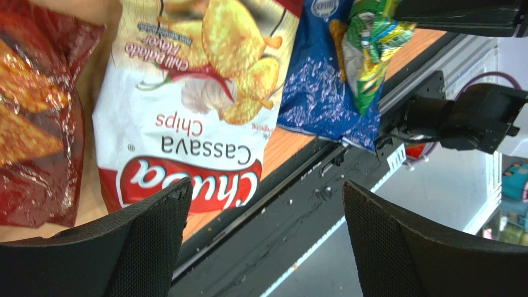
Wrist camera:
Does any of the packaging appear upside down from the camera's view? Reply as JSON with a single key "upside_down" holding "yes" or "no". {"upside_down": "yes"}
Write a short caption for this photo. Robot gripper above assorted snack bags
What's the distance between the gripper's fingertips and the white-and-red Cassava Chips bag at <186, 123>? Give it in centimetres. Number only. 11.2
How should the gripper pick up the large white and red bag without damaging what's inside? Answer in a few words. Pinch its edge gently, avoiding crushing
